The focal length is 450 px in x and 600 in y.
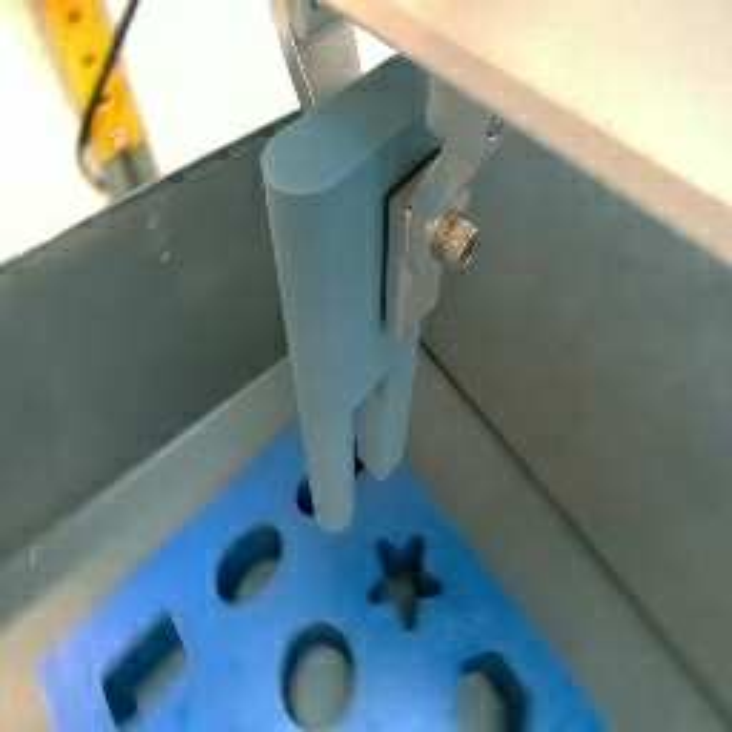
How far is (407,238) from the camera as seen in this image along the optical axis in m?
0.13

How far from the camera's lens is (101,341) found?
31.8 cm

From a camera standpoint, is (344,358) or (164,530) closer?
(344,358)

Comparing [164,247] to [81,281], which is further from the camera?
[164,247]

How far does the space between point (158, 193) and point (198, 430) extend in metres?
0.15

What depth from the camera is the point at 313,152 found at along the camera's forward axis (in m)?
0.12

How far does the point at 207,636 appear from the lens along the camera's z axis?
262 millimetres

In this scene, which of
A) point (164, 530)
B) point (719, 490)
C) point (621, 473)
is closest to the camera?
point (719, 490)

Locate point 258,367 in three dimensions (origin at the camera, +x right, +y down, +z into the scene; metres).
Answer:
(-0.090, 0.001, 0.407)

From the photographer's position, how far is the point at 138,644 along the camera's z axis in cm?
26.4

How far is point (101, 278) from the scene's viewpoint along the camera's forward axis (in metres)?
0.30

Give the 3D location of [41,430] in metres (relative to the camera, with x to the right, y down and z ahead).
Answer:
(-0.224, 0.034, 0.313)

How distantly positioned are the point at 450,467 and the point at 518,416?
65mm

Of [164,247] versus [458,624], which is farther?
[164,247]

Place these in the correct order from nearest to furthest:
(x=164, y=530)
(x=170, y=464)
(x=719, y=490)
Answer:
(x=719, y=490) < (x=164, y=530) < (x=170, y=464)

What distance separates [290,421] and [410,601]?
15.0cm

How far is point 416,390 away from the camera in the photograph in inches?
15.86

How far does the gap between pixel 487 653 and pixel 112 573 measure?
26.7 cm

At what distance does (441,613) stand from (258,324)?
23.2 centimetres

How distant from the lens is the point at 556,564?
13.03 inches

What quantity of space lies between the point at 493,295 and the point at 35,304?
0.34 metres

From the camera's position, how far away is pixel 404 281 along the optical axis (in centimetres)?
14.2

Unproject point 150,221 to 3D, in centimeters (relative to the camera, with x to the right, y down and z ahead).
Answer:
(-14.5, -7.6, 31.0)
